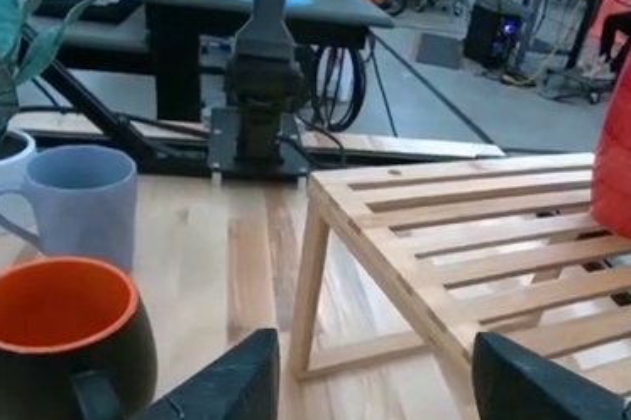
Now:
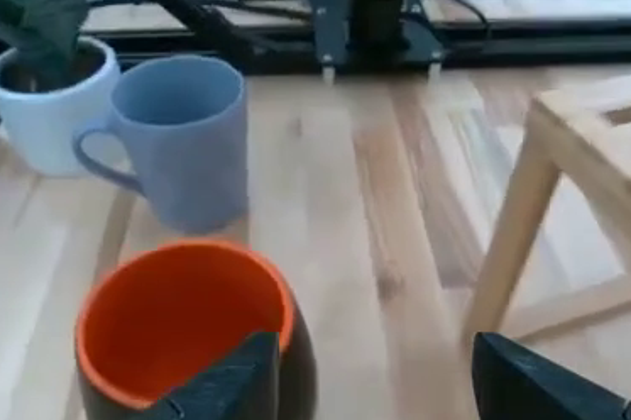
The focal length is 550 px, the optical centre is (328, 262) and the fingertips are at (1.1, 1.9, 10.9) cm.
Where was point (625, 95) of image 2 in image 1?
[367, 176]
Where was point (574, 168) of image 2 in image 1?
[330, 219]
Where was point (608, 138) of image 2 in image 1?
[345, 196]
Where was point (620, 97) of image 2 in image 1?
[363, 177]
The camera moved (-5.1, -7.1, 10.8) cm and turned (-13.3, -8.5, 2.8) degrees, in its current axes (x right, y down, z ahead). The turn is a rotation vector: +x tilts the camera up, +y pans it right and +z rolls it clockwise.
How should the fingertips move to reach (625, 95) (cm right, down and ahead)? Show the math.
Same point in image 1: (367, 176)
Lens distortion: small
With the camera's turn undone = (367, 176) rotated by (13.3, 8.5, -2.8) degrees = (448, 30)
Shift in x = 448 − 625 = -177 px
Pixels from centre = 448 − 328 = 120 px
Depth = (focal length × move right − pixels from centre × move ahead) / shift = (550 × (-5.1) − 120 × 10.8) / (-177) = (-2805 − 1296) / (-177) = -4101 / (-177) = 23.2 cm
Right of the camera = (x − centre x) × depth / focal length = (625 − 328) × 23.2 / 550 = 12.5 cm
Down from the camera = (y − centre y) × depth / focal length = (95 − 262) × 23.2 / 550 = -7.0 cm
From the fingertips = (right, down, depth) − fingertips = (12.5, -7.0, 23.2) − (1.1, 1.9, 10.9) = (11.4, -8.9, 12.3) cm
Between the fingers? no
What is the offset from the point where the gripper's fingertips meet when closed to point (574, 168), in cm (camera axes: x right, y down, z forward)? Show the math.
Same point in image 1: (330, 219)
Lens distortion: small
With the camera's turn undone = (330, 219) rotated by (13.3, 8.5, -2.8) degrees = (409, 82)
Shift in x = 409 − 574 = -165 px
Pixels from centre = 409 − 328 = 81 px
Depth = (focal length × move right − pixels from centre × move ahead) / shift = (550 × (-5.1) − 81 × 10.8) / (-165) = (-2805 − 874.8) / (-165) = -3679.8 / (-165) = 22.3 cm
Right of the camera = (x − centre x) × depth / focal length = (574 − 328) × 22.3 / 550 = 10.0 cm
Down from the camera = (y − centre y) × depth / focal length = (168 − 262) × 22.3 / 550 = -3.8 cm
From the fingertips = (right, down, depth) − fingertips = (10.0, -3.8, 22.3) − (1.1, 1.9, 10.9) = (8.9, -5.7, 11.4) cm
Between the fingers? no
